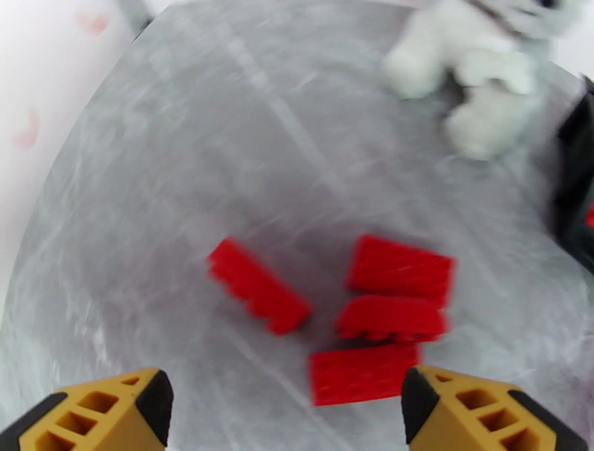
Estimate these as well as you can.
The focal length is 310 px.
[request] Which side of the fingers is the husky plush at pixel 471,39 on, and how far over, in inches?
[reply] 4.8 inches right
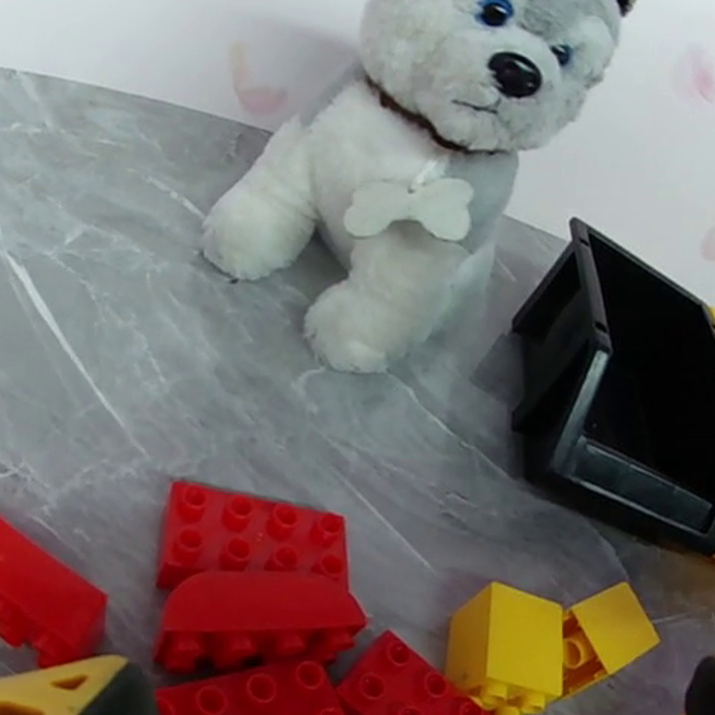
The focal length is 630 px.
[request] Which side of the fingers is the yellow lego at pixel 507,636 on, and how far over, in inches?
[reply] 1.1 inches right
